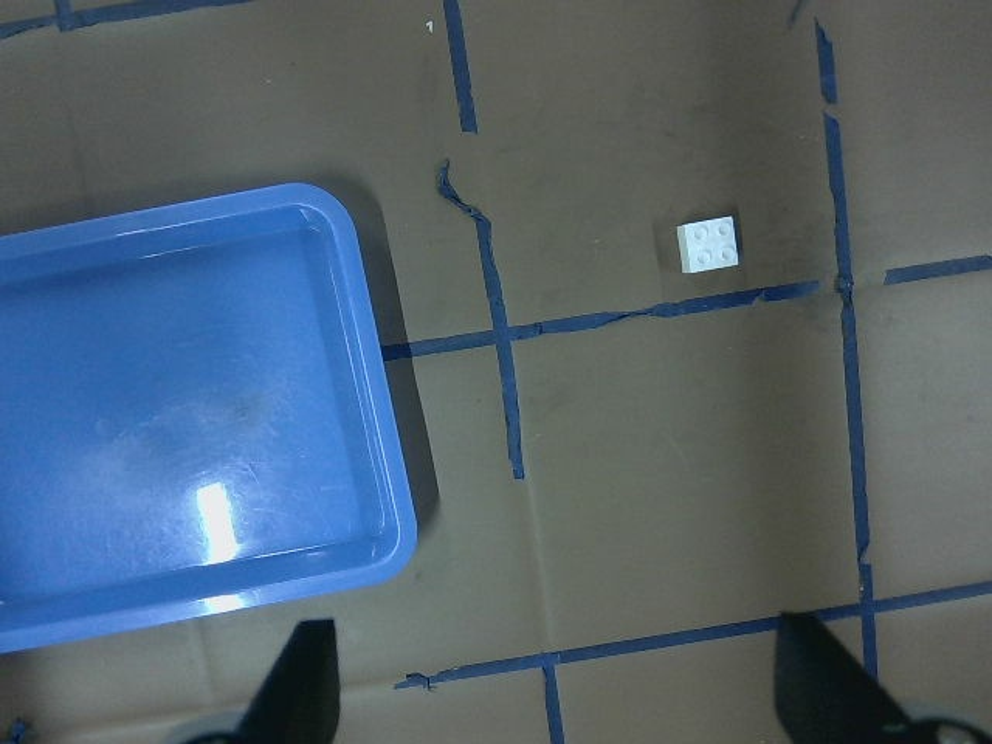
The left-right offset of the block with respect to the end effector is 0.122 m to the right.
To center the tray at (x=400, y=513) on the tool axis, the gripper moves 0.078 m to the left and 0.070 m down.
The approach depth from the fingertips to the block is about 0.318 m.
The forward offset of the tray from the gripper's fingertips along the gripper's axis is 0.307 m.
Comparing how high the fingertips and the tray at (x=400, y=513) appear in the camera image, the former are lower.
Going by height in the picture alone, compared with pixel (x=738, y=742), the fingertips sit higher.
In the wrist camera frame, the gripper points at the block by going up.
